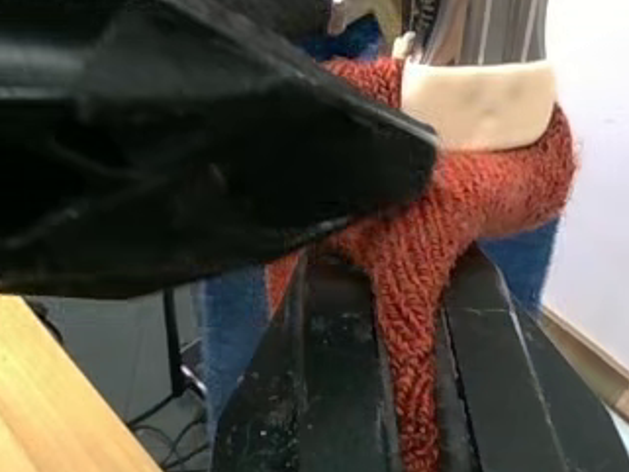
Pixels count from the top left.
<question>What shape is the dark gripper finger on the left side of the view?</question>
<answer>A wedge that narrows to a blunt tip</answer>
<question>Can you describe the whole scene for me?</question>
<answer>Black gripper parts fill much of the view, with a rust red knitted fabric bunched up among them. A cream-coloured piece sits against the fabric near the top, and there is blue material behind it. In the background are a light wooden surface, a grey floor with some cables, and a white wall.</answer>
<question>How far away does the spot at pixel [465, 104] sit from the point where this was shot?</question>
<answer>3 inches.</answer>
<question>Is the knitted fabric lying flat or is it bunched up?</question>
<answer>It is bunched up and hanging down between the dark gripper parts.</answer>
<question>the depth at the rust red sock located at [443, 210]?</question>
<answer>3 inches.</answer>
<question>What's the z-distance of the spot at pixel [165, 237] from the camera?</question>
<answer>3 inches.</answer>
<question>Tell me how far into the scene the spot at pixel [451, 47] sits, measured from the camera.</question>
<answer>3 inches.</answer>
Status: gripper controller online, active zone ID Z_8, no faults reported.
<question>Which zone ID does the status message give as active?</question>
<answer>Z_8</answer>
